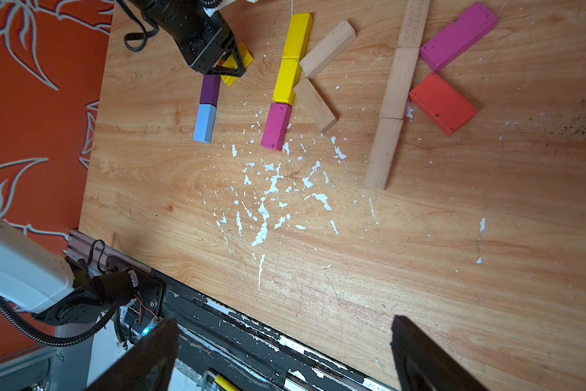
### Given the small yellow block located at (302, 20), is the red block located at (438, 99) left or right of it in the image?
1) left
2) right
2) right

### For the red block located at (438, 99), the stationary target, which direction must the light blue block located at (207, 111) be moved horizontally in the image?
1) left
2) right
2) right

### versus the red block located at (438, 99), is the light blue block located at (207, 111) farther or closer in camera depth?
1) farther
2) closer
1) farther

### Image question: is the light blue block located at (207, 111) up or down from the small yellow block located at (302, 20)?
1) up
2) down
2) down

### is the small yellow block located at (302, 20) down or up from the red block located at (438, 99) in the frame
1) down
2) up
2) up

